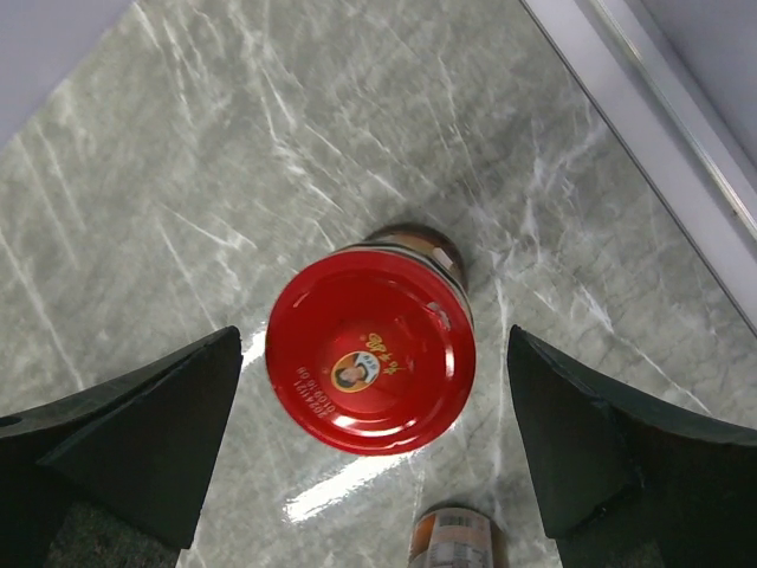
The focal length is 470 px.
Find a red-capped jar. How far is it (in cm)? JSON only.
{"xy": [371, 346], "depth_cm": 13.8}
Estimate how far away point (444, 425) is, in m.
0.14
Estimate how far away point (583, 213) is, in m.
0.25
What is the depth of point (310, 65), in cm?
25.7
